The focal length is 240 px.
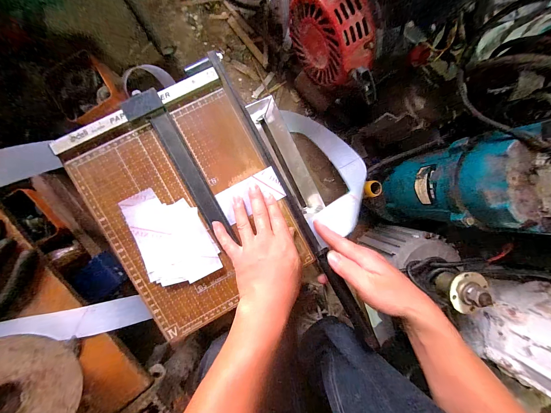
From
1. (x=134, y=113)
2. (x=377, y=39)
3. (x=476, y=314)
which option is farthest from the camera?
(x=476, y=314)

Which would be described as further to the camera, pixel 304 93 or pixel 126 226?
pixel 304 93

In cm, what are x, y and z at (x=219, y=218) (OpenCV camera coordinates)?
(-8.2, 1.7, 34.5)

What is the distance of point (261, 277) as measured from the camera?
0.285m

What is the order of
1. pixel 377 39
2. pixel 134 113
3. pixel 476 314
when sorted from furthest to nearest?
pixel 476 314 → pixel 377 39 → pixel 134 113

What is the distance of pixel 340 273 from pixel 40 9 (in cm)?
73.8

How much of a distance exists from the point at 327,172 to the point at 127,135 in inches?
16.10

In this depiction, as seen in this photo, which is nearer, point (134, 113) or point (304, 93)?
point (134, 113)

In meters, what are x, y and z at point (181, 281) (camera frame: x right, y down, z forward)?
(-0.135, 0.108, 0.340)

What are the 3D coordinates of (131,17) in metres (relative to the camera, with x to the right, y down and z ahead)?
(-0.309, -0.404, 0.506)

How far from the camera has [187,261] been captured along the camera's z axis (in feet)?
1.124

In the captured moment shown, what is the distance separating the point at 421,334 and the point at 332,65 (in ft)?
1.395

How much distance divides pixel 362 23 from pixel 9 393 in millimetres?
597

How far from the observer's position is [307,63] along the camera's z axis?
1.538 feet

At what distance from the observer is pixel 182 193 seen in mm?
343

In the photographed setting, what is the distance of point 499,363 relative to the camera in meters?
0.404

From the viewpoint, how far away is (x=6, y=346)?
0.237 metres

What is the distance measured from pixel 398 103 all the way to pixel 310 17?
0.709ft

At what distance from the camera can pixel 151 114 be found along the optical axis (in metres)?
0.328

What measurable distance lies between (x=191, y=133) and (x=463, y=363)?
44.6 cm

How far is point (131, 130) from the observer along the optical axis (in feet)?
1.106

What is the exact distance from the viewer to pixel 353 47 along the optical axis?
1.214 feet

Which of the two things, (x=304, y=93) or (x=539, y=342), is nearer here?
(x=539, y=342)
